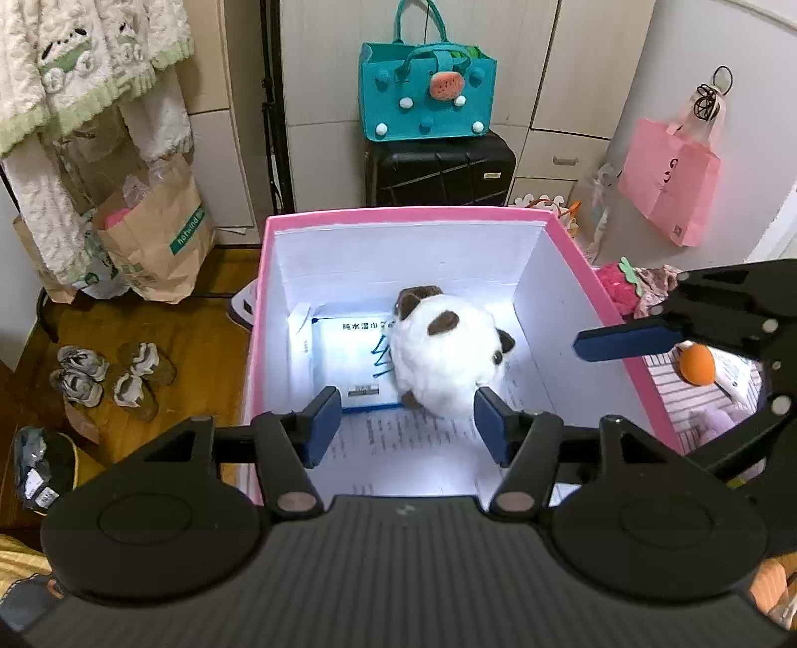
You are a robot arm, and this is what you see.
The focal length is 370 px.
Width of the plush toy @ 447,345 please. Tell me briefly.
0.075 m wide.

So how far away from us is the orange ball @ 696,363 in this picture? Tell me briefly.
Around 0.288 m.

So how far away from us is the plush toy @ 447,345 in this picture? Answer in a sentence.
It's 0.209 m away.

